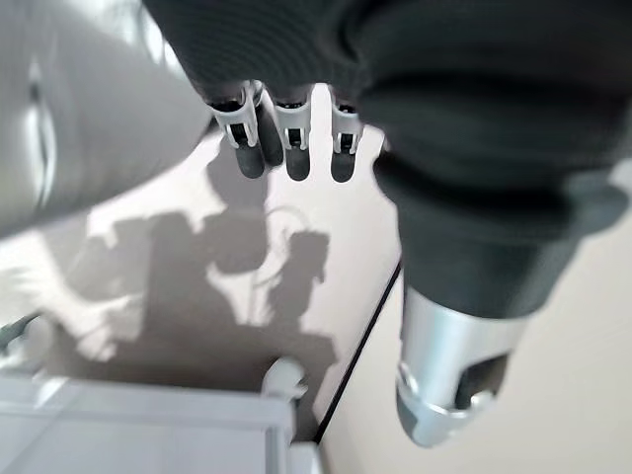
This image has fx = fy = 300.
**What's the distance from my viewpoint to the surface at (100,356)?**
approx. 79.5cm

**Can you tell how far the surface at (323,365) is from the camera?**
approx. 86.2cm

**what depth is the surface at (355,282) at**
approx. 80.4cm

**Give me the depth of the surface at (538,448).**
approx. 40.1cm

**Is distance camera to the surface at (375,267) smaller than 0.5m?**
no

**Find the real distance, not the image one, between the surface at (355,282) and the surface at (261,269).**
approx. 25.1cm

